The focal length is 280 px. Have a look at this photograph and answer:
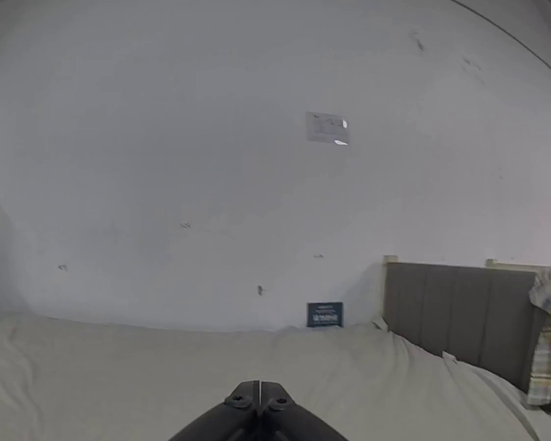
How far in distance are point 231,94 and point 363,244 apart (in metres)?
0.979

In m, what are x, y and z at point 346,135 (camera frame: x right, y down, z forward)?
(0.361, -0.435, 1.367)

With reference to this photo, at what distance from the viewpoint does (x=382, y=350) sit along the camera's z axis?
833mm

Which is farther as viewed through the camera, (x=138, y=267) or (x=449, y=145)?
(x=449, y=145)

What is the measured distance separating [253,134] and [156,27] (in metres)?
0.934

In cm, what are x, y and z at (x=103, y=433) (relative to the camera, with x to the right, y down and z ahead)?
(-31.1, 37.5, 33.6)

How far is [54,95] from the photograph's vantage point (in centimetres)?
118.3

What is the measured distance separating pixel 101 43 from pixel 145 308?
1553 mm

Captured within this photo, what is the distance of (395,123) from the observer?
1422mm

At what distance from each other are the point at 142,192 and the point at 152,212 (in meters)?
0.107

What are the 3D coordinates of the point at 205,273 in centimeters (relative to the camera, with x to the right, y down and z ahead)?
(-31.0, 23.2, 119.4)

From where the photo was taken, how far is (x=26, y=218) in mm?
1091

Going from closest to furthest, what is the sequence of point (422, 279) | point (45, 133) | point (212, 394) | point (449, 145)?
point (212, 394)
point (422, 279)
point (45, 133)
point (449, 145)

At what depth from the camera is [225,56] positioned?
1.331 metres

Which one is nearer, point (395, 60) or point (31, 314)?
point (31, 314)

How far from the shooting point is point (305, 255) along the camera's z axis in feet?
4.155

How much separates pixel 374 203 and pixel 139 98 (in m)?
1.297

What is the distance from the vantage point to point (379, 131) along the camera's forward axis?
4.591ft

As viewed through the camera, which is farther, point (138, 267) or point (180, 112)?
point (180, 112)

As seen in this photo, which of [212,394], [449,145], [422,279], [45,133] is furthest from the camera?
[449,145]

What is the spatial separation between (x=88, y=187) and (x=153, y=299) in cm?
64.1

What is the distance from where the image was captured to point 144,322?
1.124 metres

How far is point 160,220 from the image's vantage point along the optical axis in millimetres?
1194
